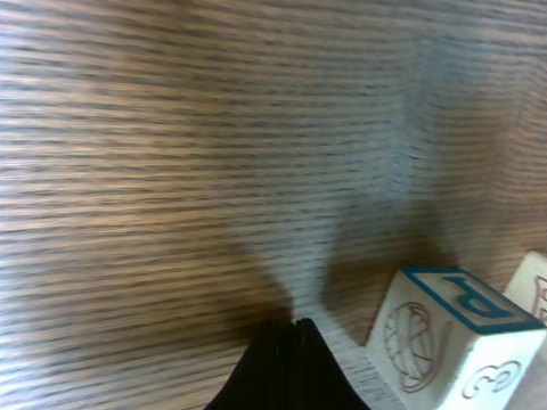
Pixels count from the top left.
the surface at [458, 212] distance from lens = 4.2 inches.
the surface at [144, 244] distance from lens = 3.0 inches.
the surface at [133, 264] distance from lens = 3.1 inches.
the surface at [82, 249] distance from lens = 2.9 inches.
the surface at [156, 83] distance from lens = 2.6 inches.
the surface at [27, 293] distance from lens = 2.9 inches.
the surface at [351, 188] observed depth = 3.5 inches.
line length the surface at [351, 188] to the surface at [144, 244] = 1.9 inches.
